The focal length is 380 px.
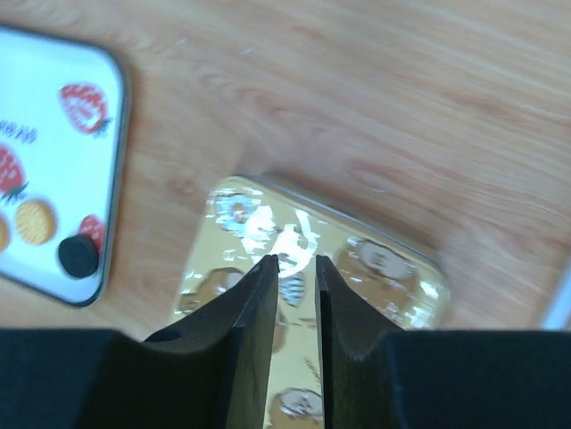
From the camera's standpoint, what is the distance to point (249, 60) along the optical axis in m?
0.331

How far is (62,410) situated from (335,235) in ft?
0.777

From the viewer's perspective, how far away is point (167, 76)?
36.1cm

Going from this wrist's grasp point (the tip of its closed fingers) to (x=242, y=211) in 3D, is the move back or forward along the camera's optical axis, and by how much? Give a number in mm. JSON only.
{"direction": "forward", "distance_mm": 135}

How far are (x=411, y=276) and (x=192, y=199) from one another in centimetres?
21.8

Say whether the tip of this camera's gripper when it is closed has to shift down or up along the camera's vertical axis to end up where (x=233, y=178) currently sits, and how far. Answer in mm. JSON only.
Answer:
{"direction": "up", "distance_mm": 45}

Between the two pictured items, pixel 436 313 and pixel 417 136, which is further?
pixel 417 136

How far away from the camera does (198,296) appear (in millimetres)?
308

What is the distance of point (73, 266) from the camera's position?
41.3 centimetres

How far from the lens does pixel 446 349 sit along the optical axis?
3.2cm

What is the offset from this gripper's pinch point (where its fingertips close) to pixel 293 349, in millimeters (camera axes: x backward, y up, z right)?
(-135, -81, 2)

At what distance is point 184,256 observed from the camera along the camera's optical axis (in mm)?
383

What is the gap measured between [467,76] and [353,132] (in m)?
0.093

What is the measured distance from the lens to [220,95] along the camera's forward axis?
1.132 feet

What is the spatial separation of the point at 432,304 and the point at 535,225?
10.7cm

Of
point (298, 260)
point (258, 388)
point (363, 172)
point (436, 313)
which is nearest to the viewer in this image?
point (258, 388)

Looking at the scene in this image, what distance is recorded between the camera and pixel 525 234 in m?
0.275

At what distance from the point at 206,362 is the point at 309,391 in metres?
0.256

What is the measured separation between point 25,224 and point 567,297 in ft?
1.704

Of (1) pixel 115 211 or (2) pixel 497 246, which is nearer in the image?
(2) pixel 497 246

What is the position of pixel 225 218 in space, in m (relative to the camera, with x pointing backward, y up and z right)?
(-0.290, -0.003, -0.044)

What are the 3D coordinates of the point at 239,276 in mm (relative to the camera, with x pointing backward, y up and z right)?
(-292, -47, -34)

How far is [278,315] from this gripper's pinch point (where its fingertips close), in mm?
147

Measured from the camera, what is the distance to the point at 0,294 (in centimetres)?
48.2

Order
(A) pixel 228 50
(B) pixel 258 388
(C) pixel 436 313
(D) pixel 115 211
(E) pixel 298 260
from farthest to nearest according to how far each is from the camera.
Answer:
1. (D) pixel 115 211
2. (A) pixel 228 50
3. (E) pixel 298 260
4. (C) pixel 436 313
5. (B) pixel 258 388

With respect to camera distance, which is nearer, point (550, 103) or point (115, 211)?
point (550, 103)

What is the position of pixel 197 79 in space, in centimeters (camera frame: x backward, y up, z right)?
(-35.1, 12.1, -7.9)
